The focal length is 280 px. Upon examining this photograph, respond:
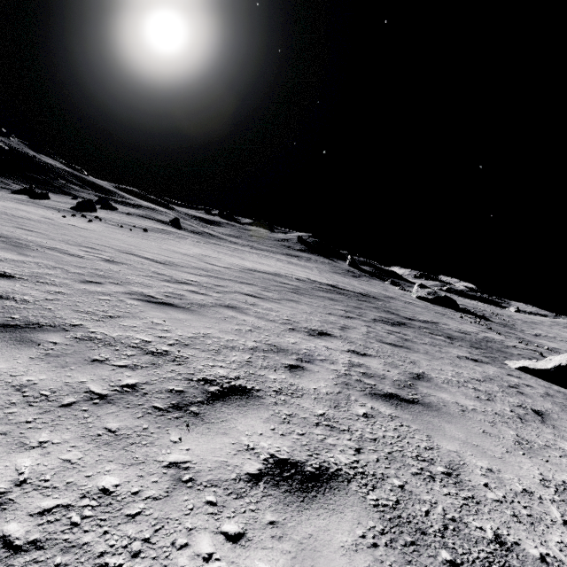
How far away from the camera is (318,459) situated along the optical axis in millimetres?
2076

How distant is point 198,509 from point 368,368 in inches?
155

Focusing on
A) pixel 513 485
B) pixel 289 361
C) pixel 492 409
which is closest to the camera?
pixel 513 485

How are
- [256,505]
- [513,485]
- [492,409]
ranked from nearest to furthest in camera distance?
1. [256,505]
2. [513,485]
3. [492,409]

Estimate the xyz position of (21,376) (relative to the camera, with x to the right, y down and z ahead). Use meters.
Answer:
(-1.90, 0.67, 2.06)

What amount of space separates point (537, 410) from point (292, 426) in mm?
5571

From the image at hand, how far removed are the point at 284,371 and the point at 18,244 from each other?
24.3 feet

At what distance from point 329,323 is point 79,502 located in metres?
7.07

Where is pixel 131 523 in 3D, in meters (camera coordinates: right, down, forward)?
(-0.67, 1.06, 1.26)

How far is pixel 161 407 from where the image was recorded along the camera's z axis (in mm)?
2166

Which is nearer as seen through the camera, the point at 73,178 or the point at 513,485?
the point at 513,485

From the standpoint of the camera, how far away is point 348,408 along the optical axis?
10.1 feet

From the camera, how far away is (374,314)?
1354cm

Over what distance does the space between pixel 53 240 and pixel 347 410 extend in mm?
10076

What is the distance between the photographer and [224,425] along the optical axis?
2160 millimetres

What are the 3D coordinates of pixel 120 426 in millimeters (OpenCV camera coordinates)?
(-1061, 929, 1840)

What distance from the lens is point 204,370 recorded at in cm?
298

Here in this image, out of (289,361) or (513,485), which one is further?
(289,361)

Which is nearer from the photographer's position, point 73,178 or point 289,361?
point 289,361

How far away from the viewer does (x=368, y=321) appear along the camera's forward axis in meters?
10.8

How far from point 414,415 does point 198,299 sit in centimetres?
472

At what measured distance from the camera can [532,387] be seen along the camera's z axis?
286 inches

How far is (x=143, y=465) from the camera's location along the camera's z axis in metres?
1.59
